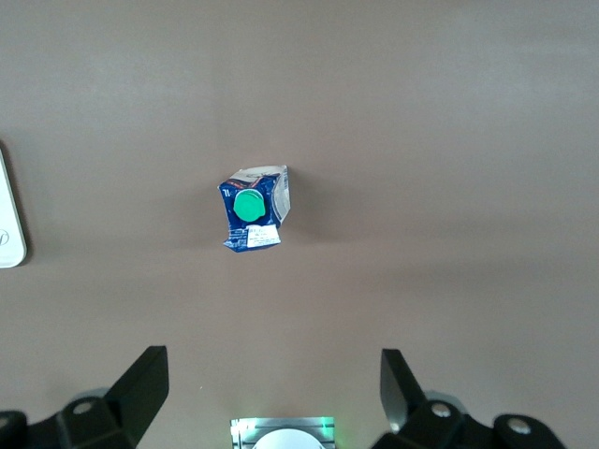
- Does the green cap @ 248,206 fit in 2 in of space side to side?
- yes
